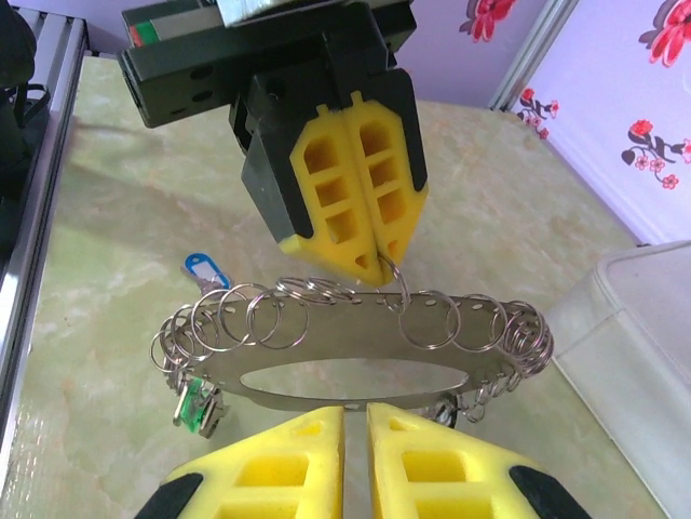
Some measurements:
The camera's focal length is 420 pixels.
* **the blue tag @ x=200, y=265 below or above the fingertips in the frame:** above
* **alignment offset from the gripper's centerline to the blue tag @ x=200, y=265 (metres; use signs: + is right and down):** [-0.128, 0.081]
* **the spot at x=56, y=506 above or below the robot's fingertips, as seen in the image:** below
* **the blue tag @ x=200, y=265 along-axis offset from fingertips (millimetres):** 252
